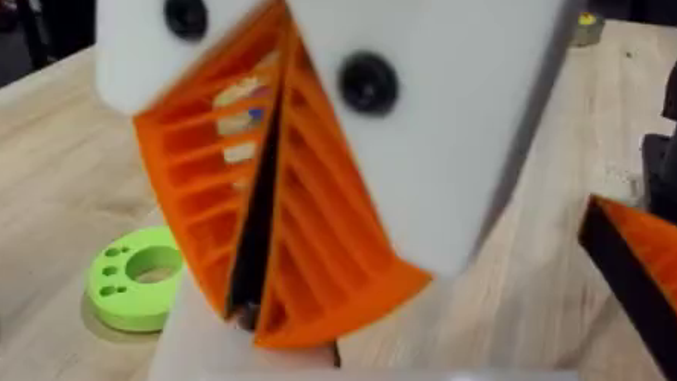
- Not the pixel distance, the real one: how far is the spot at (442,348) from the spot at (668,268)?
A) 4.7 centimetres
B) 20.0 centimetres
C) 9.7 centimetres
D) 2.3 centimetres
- B)
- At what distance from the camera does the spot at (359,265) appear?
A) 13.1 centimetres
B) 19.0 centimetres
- A)
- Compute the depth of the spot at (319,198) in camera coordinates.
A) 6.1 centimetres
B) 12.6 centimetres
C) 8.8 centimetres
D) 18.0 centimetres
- B)
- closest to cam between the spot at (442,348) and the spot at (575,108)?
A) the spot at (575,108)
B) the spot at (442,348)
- B)
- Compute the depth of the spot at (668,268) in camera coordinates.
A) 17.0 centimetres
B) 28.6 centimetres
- A)
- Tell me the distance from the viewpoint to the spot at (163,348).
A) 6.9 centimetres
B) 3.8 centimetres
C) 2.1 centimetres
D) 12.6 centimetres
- D)
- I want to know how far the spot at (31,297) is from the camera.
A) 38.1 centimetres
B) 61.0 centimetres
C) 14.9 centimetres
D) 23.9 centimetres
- A)
